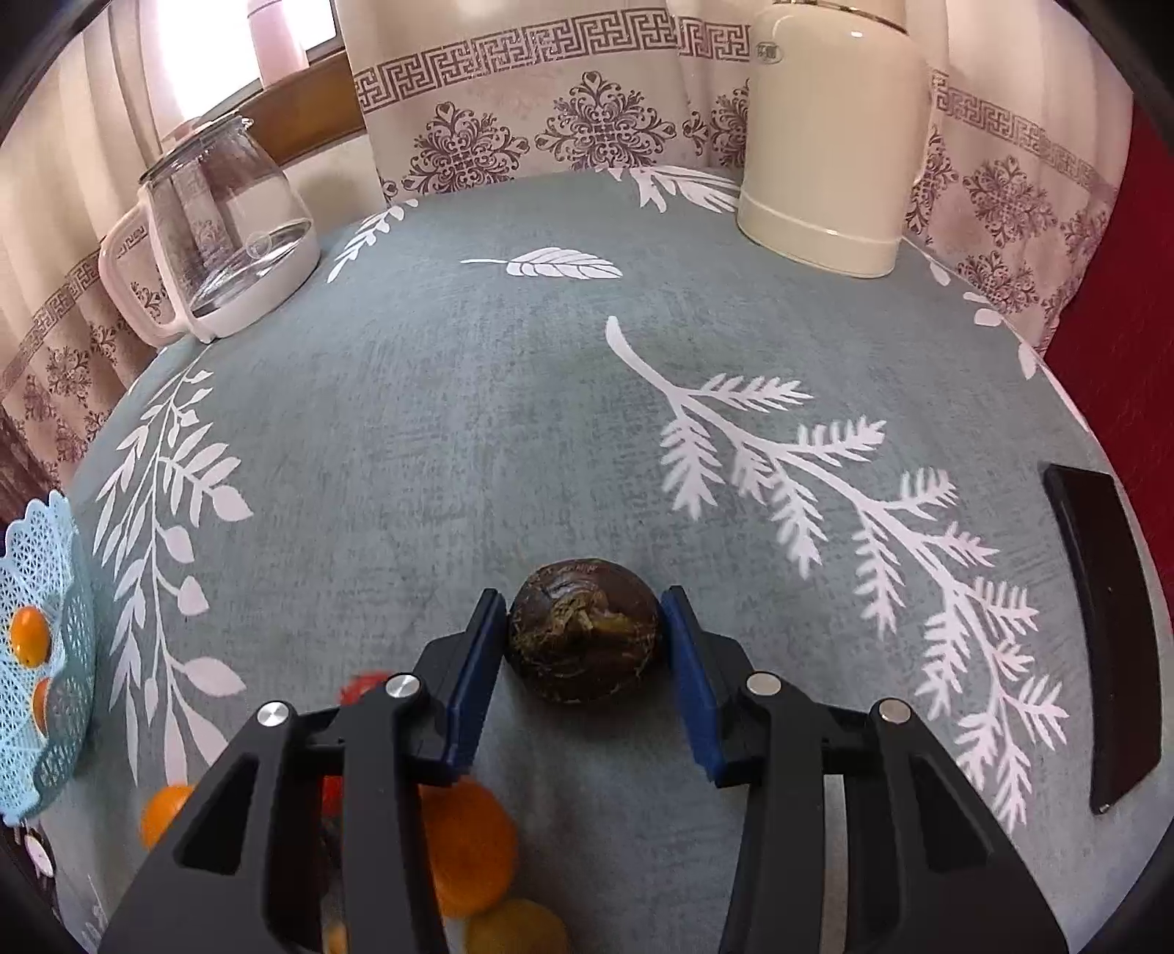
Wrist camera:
Looking at this photo, what's the depth of the orange at pixel (x=470, y=833)? Use mm. Digits only.
72
How wide must the gripper open to fit around the dark round fruit? Use mm. Digits only.
36
i need the depth for the dark round fruit
Use mm. Digits only.
100
